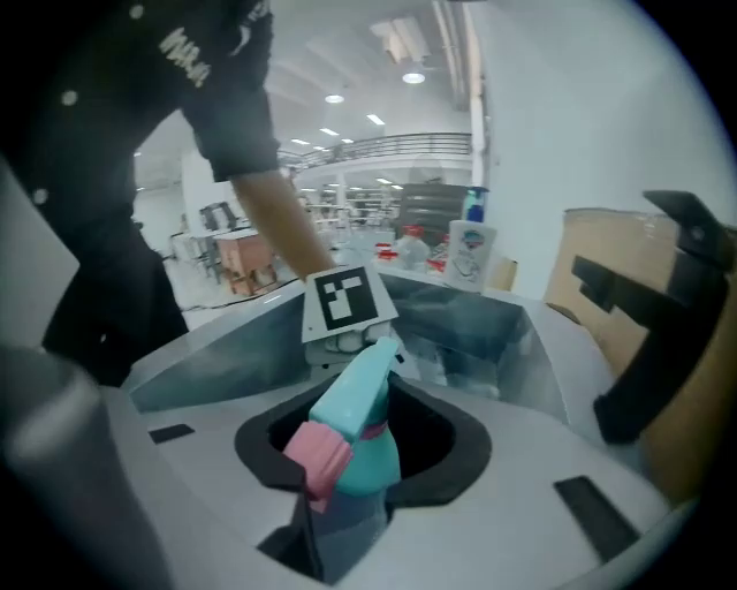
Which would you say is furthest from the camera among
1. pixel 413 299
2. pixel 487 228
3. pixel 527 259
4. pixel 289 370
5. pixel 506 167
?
pixel 506 167

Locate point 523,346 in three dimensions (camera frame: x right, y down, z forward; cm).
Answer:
(24.3, 8.5, 20.9)

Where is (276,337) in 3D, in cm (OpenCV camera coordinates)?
(-13.3, 6.8, 23.8)

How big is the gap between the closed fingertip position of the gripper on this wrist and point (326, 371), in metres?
0.087

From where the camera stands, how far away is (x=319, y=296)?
0.546 ft

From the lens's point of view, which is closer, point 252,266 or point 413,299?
point 413,299

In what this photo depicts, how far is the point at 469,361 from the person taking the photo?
30.7 cm

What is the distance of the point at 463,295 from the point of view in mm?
290

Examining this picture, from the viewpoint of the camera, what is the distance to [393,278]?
1.139ft

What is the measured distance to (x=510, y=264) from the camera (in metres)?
0.697

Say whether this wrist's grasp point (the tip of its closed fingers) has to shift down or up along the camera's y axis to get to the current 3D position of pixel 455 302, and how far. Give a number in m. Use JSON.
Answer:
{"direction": "up", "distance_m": 0.033}

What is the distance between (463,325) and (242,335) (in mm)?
363

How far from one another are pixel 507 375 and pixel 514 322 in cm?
9.5

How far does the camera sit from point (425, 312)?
33.6cm

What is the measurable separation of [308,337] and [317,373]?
50 mm

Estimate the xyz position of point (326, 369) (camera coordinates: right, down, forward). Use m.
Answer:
(-0.044, 0.085, 0.179)

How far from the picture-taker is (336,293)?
0.554ft

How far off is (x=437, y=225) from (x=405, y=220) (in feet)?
0.814

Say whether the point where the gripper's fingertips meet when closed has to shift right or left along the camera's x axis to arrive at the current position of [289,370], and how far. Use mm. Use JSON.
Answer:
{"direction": "left", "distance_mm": 126}

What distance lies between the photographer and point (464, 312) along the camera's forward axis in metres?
0.299

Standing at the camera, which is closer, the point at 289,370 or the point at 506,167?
the point at 289,370

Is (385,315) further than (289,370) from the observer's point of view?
No

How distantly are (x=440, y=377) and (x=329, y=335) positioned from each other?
8.98 inches

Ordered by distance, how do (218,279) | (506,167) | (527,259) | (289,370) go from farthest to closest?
(218,279) > (506,167) > (527,259) > (289,370)

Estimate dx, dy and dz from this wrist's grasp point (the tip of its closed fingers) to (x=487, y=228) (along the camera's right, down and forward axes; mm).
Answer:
(195, -150, 123)

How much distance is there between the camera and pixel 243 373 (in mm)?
196

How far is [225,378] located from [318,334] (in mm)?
150
